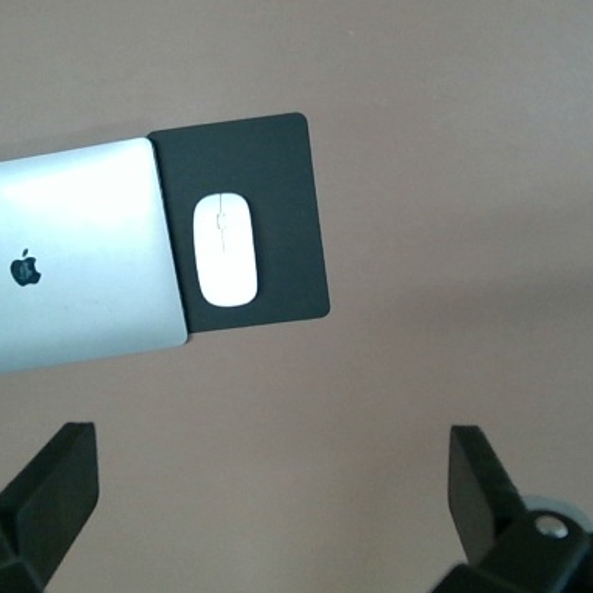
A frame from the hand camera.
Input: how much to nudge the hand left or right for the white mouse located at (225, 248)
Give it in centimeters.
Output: Left: 7cm
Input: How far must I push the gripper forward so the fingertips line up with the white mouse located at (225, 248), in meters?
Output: 0.43m
